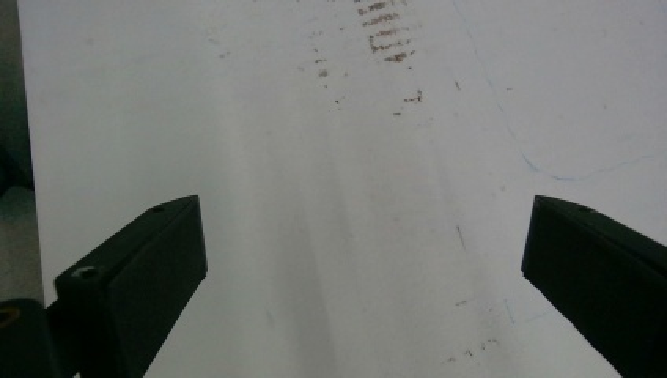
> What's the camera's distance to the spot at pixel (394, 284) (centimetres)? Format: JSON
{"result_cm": 20.2}
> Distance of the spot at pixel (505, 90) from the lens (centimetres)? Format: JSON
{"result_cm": 24.5}
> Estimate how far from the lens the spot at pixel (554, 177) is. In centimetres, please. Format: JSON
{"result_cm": 23.1}
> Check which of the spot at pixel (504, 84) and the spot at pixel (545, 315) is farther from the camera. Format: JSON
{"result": "spot at pixel (504, 84)"}
